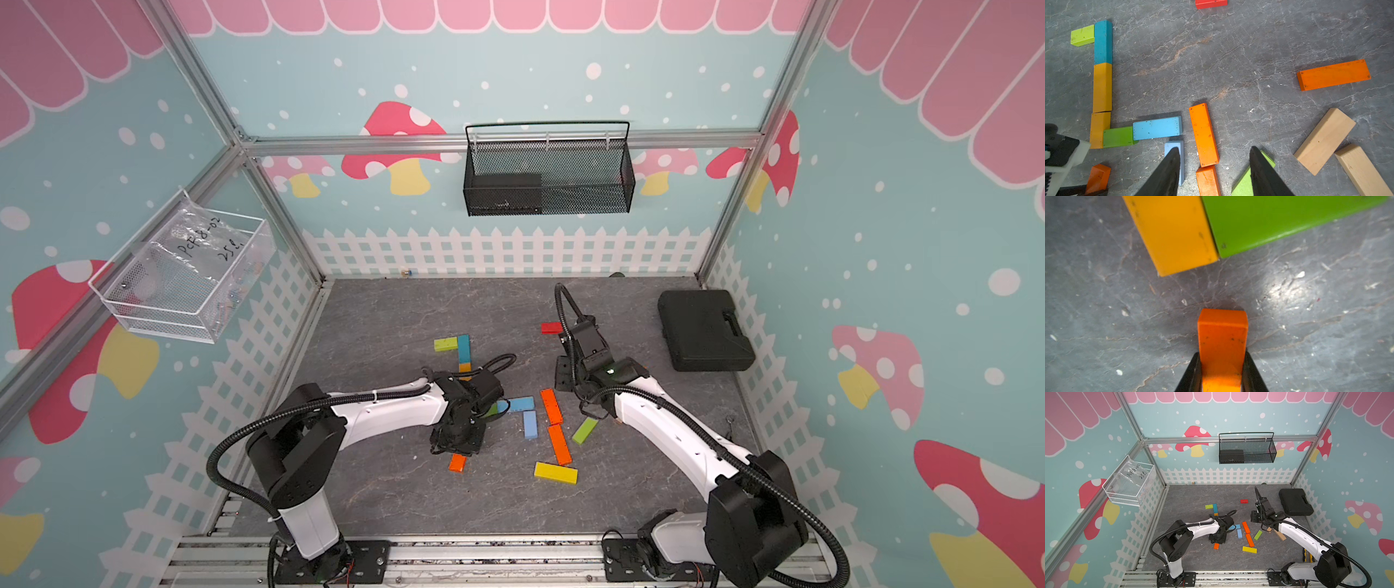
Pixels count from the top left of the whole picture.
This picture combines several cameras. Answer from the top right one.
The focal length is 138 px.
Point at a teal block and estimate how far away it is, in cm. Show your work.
Position in the image: (1102, 42)
Edge pixels: (1103, 63), (1103, 20)
Size in the image = 63 - 20 = 43 px
Actual size: about 8.8 cm
Distance = focal length * actual size / size in the image = 138 * 8.8 / 43 = 28.2 cm
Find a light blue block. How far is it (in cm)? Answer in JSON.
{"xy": [1157, 128], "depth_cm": 23.9}
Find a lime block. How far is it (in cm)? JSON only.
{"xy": [1082, 35], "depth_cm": 29.9}
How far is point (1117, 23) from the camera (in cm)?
30.6
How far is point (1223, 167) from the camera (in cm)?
22.3
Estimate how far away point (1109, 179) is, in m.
0.25
